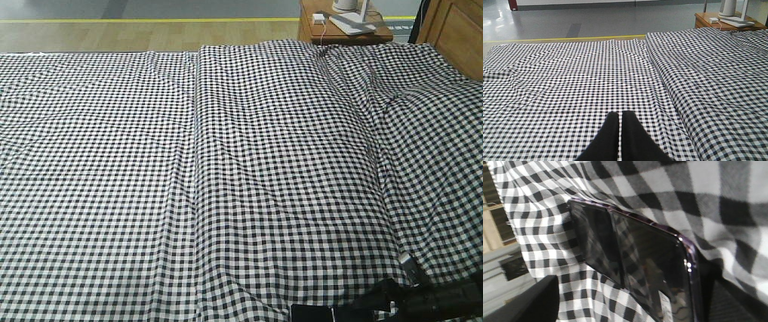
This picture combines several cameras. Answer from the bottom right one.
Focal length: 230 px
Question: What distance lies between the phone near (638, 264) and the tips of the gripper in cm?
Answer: 3.9 centimetres

